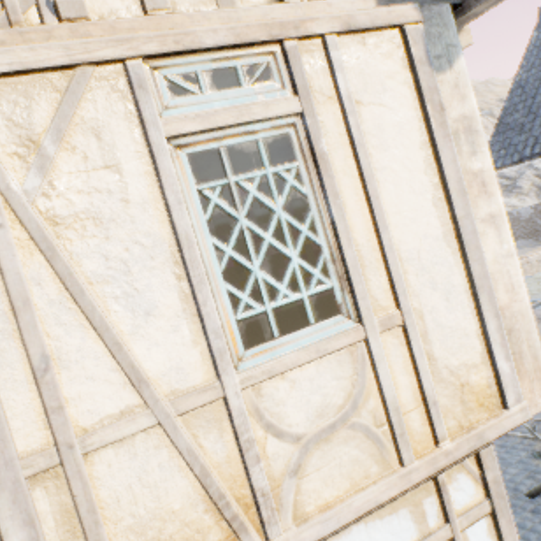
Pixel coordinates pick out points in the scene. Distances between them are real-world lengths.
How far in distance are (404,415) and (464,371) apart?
1.92ft

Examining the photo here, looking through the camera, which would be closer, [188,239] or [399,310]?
[188,239]

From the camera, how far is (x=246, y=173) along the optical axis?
129 inches

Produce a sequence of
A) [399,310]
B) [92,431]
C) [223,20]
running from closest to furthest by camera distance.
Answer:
[92,431] → [223,20] → [399,310]

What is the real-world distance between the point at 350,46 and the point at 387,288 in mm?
1586

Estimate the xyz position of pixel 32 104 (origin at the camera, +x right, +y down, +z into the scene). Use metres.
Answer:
(-1.20, -0.83, 2.76)

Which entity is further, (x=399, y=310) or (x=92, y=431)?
(x=399, y=310)

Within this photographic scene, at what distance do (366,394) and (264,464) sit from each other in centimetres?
80

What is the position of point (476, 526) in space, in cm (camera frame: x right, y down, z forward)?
(147, 184, 410)

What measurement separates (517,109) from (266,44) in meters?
9.26

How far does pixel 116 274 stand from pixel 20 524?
49.9 inches

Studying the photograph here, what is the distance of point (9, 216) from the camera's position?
2661 mm

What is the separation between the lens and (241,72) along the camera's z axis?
3.33 meters

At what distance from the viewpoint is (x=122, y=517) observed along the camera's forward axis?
109 inches

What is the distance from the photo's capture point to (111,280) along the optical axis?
2.86 metres

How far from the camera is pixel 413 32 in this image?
12.9ft

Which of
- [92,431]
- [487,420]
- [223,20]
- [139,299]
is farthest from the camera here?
[487,420]

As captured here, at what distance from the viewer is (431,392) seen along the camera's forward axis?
3712mm

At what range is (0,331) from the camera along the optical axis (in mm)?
2594

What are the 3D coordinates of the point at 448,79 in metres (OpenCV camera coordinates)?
(1.24, -1.34, 4.09)

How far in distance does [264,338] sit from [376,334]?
0.77m

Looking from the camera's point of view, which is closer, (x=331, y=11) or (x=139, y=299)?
(x=139, y=299)

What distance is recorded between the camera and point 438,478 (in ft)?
12.9
